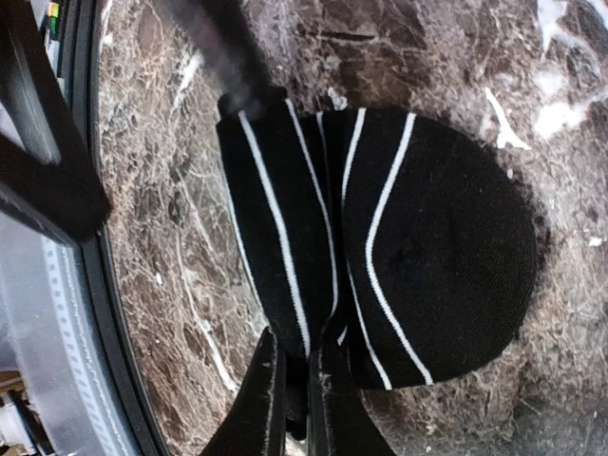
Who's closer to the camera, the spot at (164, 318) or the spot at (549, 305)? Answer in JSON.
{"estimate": "spot at (549, 305)"}
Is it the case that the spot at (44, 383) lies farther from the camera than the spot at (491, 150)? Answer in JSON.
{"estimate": true}
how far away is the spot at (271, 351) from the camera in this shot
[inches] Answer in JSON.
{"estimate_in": 2.6}
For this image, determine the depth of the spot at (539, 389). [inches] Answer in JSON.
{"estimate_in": 2.5}
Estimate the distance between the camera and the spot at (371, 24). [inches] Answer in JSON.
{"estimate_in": 3.1}
